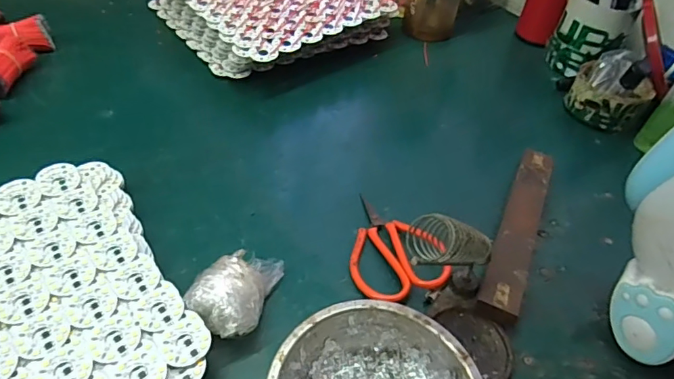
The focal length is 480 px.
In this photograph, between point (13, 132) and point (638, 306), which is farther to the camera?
point (13, 132)

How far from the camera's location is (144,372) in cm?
28.8

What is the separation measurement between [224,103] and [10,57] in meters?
0.22

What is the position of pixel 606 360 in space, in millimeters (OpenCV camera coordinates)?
(195, 123, 349)

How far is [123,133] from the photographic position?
0.48 m

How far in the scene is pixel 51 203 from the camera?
0.37 m

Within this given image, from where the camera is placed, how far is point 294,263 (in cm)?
38.8

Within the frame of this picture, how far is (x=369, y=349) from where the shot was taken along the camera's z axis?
1.091ft

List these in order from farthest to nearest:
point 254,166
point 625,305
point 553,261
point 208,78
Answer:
point 208,78, point 254,166, point 553,261, point 625,305

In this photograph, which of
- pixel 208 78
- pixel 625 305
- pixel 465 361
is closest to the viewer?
pixel 465 361

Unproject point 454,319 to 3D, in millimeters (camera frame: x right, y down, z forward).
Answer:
(88, 97, 362)

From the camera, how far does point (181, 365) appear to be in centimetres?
29.3

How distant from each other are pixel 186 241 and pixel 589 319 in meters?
0.33

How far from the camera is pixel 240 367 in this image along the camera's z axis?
1.086 ft

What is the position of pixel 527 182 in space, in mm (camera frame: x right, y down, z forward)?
(176, -7, 446)

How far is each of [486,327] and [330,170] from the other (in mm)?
200

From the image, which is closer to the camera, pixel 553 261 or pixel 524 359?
pixel 524 359

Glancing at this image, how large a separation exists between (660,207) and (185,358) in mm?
311

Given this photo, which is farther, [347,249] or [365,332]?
[347,249]

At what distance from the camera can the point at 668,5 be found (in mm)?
569

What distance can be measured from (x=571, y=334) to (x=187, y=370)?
0.28m

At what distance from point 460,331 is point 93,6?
24.21 inches

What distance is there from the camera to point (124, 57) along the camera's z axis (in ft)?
1.88
